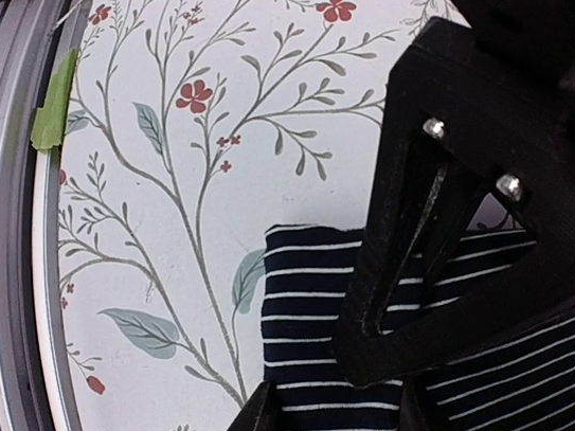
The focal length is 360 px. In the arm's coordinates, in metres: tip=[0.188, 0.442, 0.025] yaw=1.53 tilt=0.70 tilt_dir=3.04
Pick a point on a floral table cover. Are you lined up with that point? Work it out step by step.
Floral table cover: pixel (228, 96)
Where the gripper would land, going straight down: (339, 395)
Gap right in the image ≈ -0.040 m
Gap up in the image ≈ 0.107 m
Image right, in the arm's axes = (cos(yaw), sin(yaw)) = (cos(1.53), sin(1.53)) = (0.041, 0.999)
Image up, in the arm's axes = (-sin(yaw), cos(yaw)) = (-0.999, 0.041)
Move = gap right × image right + gap up × image up = -0.040 × (0.041, 0.999) + 0.107 × (-0.999, 0.041) = (-0.109, -0.036) m
Goal = tip + move = (0.188, 0.442) + (-0.109, -0.036) = (0.079, 0.406) m
Length of the move = √((-0.109)² + (-0.036)²) = 0.115 m
Lined up (within 0.02 m)? 0.115 ≥ 0.02, so no
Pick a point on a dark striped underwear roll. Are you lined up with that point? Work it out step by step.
Dark striped underwear roll: pixel (573, 393)
Where the gripper would land, going straight down: (339, 395)
Gap right in the image ≈ 0.086 m
Gap up in the image ≈ -0.014 m
Image right, in the arm's axes = (cos(yaw), sin(yaw)) = (cos(1.53), sin(1.53)) = (0.041, 0.999)
Image up, in the arm's axes = (-sin(yaw), cos(yaw)) = (-0.999, 0.041)
Move = gap right × image right + gap up × image up = 0.086 × (0.041, 0.999) + (-0.014) × (-0.999, 0.041) = (0.018, 0.085) m
Goal = tip + move = (0.188, 0.442) + (0.018, 0.085) = (0.206, 0.527) m
Length of the move = √(0.018² + 0.085²) = 0.087 m
Lined up (within 0.02 m)? 0.087 ≥ 0.02, so no
